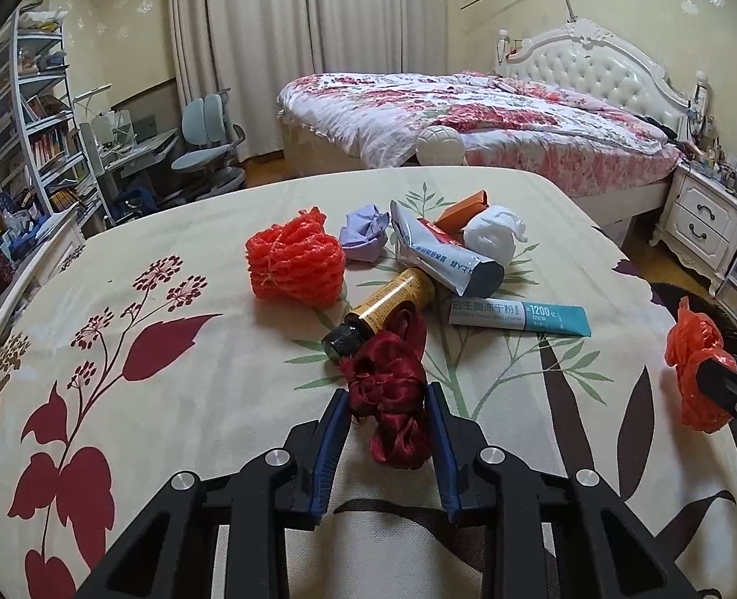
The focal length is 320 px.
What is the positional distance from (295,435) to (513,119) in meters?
0.877

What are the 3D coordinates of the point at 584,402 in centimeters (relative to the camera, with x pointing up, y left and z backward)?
(-5.2, -11.3, -13.3)

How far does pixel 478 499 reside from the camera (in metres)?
0.060

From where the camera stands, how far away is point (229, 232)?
0.971ft

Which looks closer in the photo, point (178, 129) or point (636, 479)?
point (636, 479)

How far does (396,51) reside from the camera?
7.556 ft

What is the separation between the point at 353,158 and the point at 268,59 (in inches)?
87.88

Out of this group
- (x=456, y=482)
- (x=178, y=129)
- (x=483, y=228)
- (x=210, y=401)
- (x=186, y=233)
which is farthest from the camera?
(x=178, y=129)

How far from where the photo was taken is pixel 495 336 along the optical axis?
172mm

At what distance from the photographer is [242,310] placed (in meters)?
0.205

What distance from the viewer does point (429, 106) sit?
67.9cm

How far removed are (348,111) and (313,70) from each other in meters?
1.997

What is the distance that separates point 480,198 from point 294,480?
0.211 m

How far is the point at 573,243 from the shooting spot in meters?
0.243

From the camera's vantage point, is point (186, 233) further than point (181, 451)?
Yes

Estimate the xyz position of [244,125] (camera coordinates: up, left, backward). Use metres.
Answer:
(1.481, 1.057, -2.287)

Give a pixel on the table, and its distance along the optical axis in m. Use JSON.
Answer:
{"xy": [184, 437], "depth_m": 0.137}

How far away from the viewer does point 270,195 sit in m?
0.353
